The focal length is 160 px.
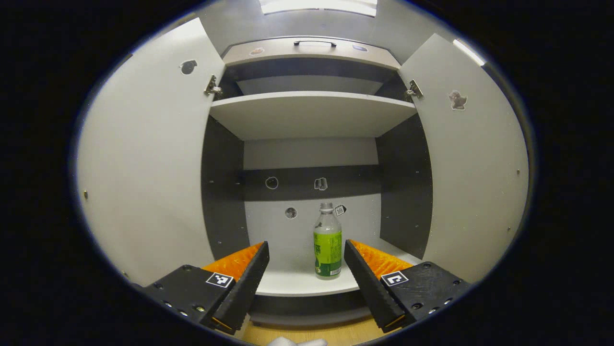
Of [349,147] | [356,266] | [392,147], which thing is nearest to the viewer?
[356,266]

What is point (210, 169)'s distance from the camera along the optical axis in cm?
25.9

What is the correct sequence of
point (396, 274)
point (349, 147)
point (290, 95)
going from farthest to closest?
point (349, 147) → point (290, 95) → point (396, 274)

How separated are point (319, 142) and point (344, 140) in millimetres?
88

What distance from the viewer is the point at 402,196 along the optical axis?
1.216 feet

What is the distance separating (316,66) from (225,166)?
1.159 ft

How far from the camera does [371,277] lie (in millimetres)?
75

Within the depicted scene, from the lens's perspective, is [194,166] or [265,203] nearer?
[194,166]

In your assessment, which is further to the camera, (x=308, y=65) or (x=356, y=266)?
(x=308, y=65)

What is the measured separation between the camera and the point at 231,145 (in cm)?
36.9

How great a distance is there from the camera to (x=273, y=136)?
0.44m

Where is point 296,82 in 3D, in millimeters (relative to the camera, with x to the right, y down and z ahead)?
(-39, -295, 360)

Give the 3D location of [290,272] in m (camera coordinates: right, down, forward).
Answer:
(-0.048, 0.273, 0.317)

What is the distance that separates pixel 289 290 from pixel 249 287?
0.24 m

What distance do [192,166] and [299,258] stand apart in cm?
38.9

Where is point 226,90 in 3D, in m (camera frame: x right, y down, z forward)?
(-0.193, -0.224, 0.265)

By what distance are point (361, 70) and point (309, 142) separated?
0.30m

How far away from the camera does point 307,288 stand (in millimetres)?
244

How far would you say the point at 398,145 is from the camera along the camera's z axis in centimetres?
37.2

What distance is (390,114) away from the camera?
0.992 feet

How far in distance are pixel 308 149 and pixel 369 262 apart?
0.42m

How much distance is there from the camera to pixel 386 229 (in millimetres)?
446

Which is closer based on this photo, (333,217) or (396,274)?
(396,274)
